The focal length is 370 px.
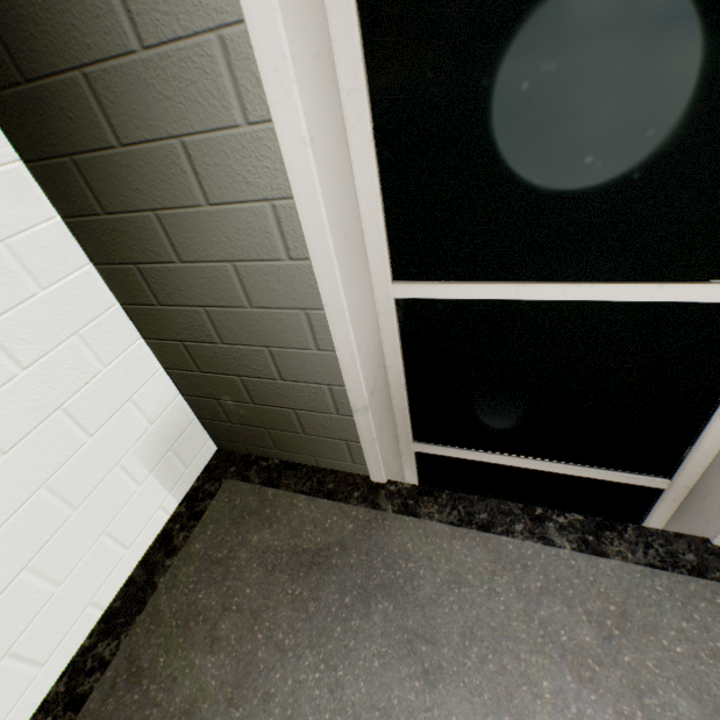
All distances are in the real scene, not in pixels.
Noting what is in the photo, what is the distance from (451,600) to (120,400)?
4.77 ft

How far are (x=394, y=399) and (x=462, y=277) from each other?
0.62 meters

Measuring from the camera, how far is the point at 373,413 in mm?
1420

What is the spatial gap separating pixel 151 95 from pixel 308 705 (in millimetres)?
1745

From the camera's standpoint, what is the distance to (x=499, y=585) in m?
1.30

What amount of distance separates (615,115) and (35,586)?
6.94 feet

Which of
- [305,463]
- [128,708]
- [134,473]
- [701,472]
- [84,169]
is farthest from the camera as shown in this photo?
[305,463]

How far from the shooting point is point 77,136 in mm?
1017

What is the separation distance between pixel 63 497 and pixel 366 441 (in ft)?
3.60

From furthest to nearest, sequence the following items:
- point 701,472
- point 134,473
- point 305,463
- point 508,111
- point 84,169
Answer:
point 305,463, point 134,473, point 701,472, point 84,169, point 508,111

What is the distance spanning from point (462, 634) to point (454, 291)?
1.12 metres

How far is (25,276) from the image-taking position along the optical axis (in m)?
1.15

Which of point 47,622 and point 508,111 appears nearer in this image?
point 508,111

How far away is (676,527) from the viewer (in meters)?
1.49

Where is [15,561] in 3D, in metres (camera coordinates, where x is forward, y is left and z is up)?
(1.18, 1.09, -0.64)

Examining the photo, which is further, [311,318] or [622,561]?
[622,561]

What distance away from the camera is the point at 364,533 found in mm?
1525

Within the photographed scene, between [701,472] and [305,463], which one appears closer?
[701,472]

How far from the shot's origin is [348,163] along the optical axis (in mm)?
987

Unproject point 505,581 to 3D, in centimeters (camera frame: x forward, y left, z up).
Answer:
(131, -51, -78)

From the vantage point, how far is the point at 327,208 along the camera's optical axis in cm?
93

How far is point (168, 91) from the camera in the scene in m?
0.87

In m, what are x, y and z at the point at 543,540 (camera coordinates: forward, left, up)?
(1.39, -0.69, -0.68)
